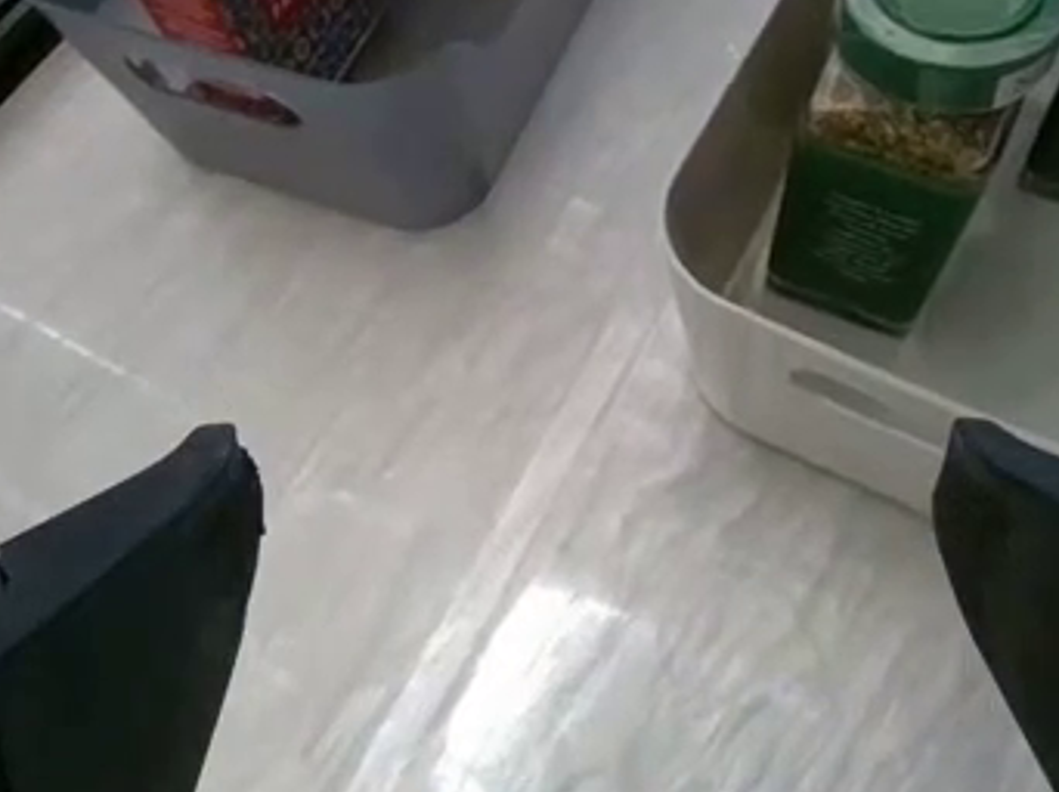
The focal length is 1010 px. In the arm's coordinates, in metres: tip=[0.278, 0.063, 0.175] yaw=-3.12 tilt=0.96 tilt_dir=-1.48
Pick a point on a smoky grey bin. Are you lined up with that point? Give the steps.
Smoky grey bin: pixel (435, 106)
Where the gripper would land if it went straight down: (619, 760)
Error right in the picture ≈ -0.037 m
Error up in the picture ≈ 0.146 m
Picture right, in the arm's axes = (cos(yaw), sin(yaw)) = (cos(-3.12), sin(-3.12)) = (-1.000, -0.022)
Picture up, in the arm's axes = (-sin(yaw), cos(yaw)) = (0.022, -1.000)
Move = error right · picture right + error up · picture up = -0.037 · (-1.000, -0.022) + 0.146 · (0.022, -1.000) = (0.040, -0.145) m
Target = tip + move = (0.278, 0.063) + (0.040, -0.145) = (0.318, -0.082) m
Distance to move = √(0.040² + (-0.145)²) = 0.150 m
Lined up (within 0.02 m)? 0.150 ≥ 0.02, so no
